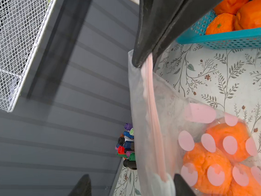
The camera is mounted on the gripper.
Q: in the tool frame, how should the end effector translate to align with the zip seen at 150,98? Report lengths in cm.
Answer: 1.4 cm right; 3.6 cm up
